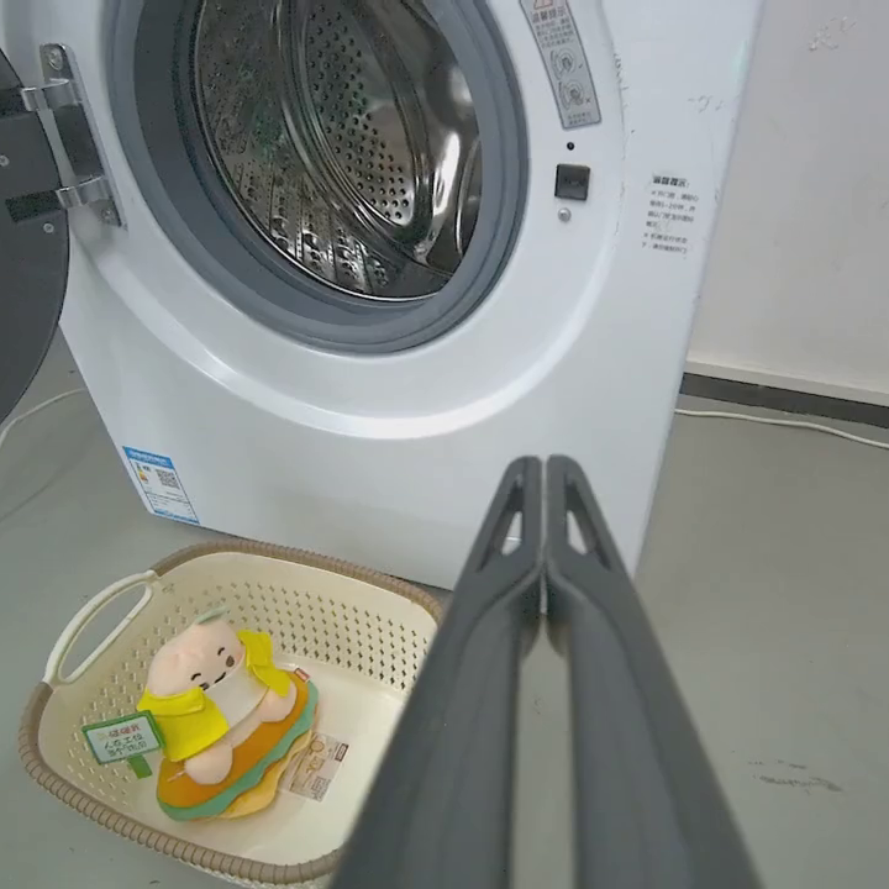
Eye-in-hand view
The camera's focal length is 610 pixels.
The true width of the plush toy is 5 in.
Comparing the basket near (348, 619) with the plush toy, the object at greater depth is the basket.
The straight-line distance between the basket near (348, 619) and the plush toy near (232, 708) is 5 in.
